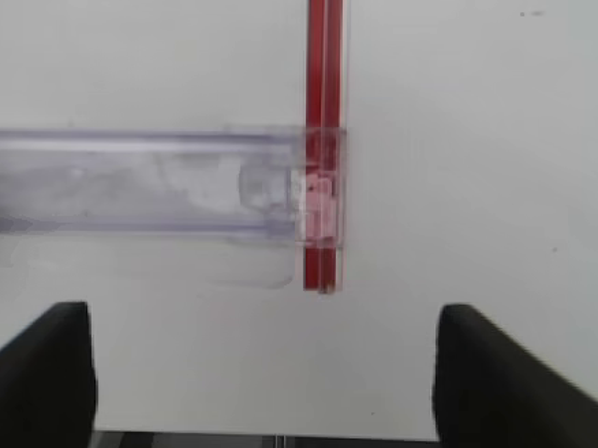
[request] How far laterally do the gripper fingers have to travel to be aligned with the red strip (centimeters)? Round it. Tell me briefly.
[reply] To be in line with the red strip, the fingertips should slide 2 centimeters right.
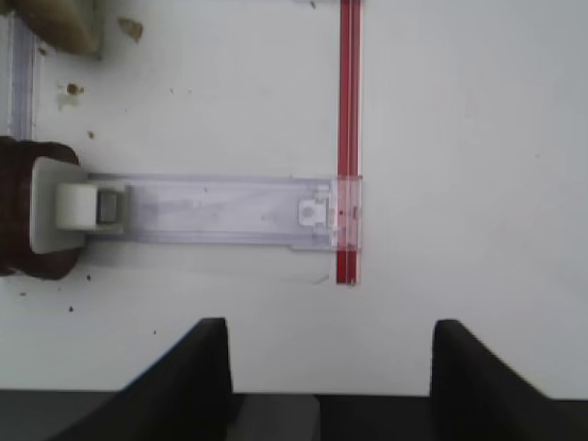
[request] How far laterally do the gripper fingers have to travel to be aligned with the red strip (centimeters)? Round it. Tell me briefly.
[reply] To be in line with the red strip, the fingertips should slide 1 centimeter right.
